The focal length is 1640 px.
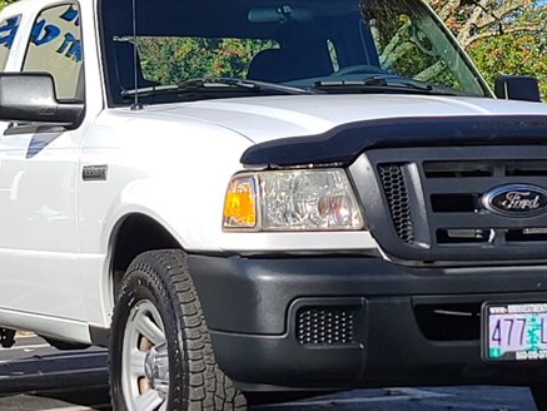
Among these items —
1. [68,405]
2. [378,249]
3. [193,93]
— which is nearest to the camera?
[378,249]

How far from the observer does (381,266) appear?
5.36m

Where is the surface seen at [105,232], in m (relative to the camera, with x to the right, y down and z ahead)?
(-0.64, 0.10, 6.28)

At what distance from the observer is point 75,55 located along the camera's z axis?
713cm

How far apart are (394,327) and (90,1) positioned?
2447mm

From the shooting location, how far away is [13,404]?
28.5ft

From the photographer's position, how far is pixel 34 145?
7035mm

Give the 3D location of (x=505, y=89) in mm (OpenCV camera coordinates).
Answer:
(1039, -519, 7354)

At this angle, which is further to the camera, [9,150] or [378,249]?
[9,150]

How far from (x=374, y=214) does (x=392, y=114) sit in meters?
0.50

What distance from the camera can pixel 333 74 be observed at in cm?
697

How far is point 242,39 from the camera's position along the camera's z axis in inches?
278

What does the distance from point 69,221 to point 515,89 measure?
2.13 m

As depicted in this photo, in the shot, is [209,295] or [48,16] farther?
[48,16]

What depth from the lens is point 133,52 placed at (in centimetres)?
686

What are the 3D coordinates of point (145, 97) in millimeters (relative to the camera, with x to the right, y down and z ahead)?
(-518, -439, 6680)

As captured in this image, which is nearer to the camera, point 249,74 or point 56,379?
point 249,74

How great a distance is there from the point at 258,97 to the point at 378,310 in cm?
152

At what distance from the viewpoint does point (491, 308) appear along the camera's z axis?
5441mm

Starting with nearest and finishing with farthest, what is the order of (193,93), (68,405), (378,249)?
(378,249) < (193,93) < (68,405)

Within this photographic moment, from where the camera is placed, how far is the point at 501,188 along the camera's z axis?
550cm

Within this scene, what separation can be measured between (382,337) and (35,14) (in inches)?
123

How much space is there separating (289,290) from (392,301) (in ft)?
1.12
